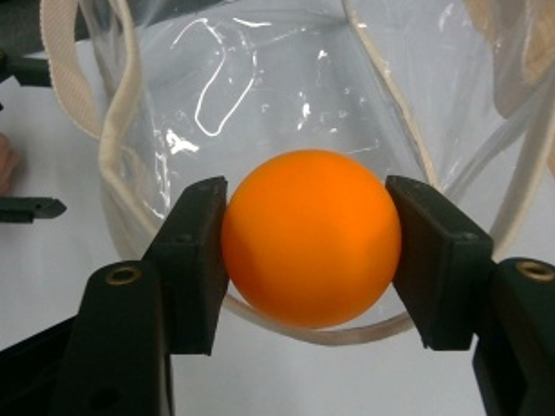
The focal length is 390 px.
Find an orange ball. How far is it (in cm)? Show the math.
Pixel: (311, 228)
Endpoints: (223, 238), (400, 238)
Span in the image = 400 - 223 = 177 px
Actual span ≈ 4.2 cm
Distance from the camera = focal length * actual span / span in the image = 390 * 4.2 / 177 = 9.3 cm
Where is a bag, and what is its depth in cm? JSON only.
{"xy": [414, 85], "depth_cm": 34.2}
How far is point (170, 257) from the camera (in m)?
0.078
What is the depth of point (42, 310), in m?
0.316
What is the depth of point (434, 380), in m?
0.286
